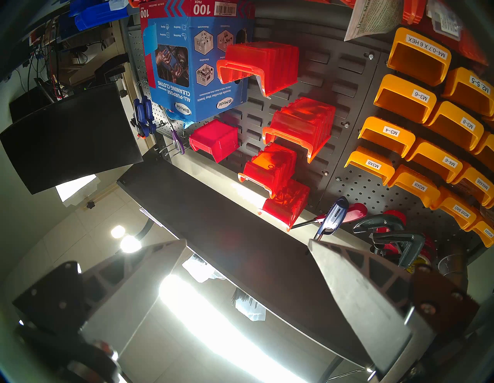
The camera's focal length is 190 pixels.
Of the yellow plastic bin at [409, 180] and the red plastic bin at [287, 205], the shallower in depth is the yellow plastic bin.
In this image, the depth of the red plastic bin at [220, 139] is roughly 56 centimeters.
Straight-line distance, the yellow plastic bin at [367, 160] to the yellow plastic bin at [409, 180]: 9 centimeters.
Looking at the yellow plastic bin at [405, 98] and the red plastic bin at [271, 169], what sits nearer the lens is the yellow plastic bin.
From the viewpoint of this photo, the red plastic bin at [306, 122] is 32 centimeters away.
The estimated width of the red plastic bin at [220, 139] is 14 centimeters.
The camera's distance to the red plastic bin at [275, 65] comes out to 31 centimeters.
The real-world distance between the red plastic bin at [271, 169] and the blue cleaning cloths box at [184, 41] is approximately 33 centimeters.
